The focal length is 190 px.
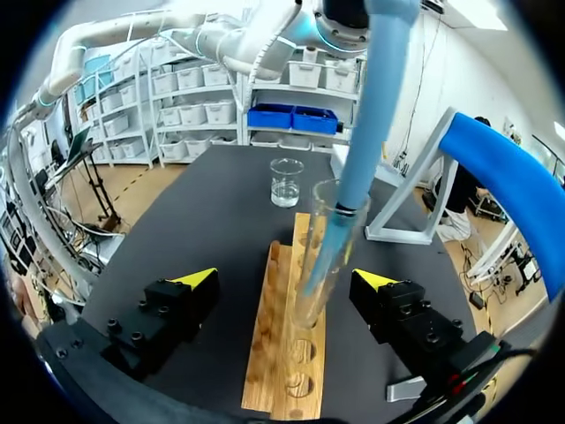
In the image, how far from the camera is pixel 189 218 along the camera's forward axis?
0.335 m

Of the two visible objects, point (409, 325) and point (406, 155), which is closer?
point (409, 325)

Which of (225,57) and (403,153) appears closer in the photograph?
(225,57)

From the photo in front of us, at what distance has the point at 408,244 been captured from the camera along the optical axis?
12.38 inches

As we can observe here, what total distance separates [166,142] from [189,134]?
0.369m

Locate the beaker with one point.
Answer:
(286,180)

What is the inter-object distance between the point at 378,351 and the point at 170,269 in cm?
32.3

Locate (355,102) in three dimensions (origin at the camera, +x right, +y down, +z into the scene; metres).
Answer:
(0.797, -1.200, 1.800)

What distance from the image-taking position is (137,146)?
6.707ft

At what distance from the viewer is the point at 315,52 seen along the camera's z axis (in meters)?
1.080

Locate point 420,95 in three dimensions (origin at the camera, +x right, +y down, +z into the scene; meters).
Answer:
(1.746, -1.431, 1.618)

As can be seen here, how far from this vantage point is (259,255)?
0.934 ft

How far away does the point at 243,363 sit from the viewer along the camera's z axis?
0.504 ft

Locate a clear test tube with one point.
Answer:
(320,257)

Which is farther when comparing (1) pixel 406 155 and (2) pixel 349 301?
(1) pixel 406 155

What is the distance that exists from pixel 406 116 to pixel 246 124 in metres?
1.980

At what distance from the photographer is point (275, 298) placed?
0.689 ft

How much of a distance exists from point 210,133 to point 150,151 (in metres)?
0.973

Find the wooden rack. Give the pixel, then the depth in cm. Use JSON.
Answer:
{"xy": [284, 353], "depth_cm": 11.2}

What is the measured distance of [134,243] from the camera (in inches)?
10.43
